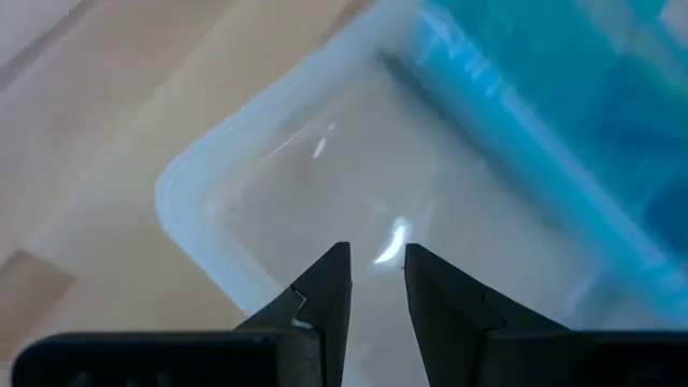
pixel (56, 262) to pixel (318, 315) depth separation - 7 cm
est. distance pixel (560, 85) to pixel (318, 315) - 19 cm
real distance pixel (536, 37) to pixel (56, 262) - 25 cm
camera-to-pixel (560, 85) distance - 19 cm
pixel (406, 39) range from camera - 20 cm
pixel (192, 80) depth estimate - 17 cm
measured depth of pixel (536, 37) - 19 cm
